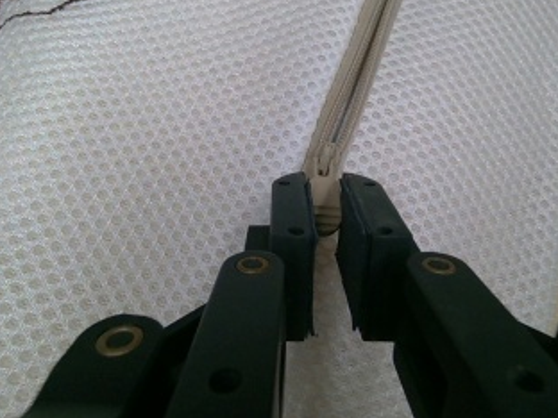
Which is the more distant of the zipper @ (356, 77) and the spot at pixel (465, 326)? The zipper @ (356, 77), it's more distant.
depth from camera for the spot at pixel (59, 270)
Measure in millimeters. 113 mm.
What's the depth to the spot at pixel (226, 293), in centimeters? The spot at pixel (226, 293) sits about 6.3 cm away.
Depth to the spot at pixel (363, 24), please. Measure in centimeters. It's roughly 13.8 cm from the lens.
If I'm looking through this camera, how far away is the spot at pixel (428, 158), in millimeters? Somewhere near 126 mm.
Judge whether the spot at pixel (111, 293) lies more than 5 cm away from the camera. yes
